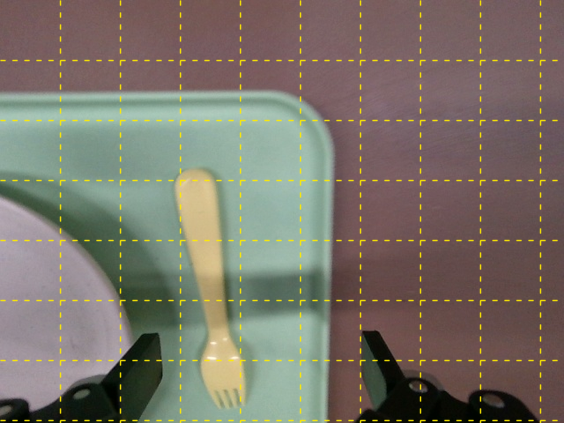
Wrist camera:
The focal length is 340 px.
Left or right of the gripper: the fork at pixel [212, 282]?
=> Left, I think.
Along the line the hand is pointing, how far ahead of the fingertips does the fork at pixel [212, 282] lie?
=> Approx. 40 mm.
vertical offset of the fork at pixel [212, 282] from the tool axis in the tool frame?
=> You need 14 mm up.
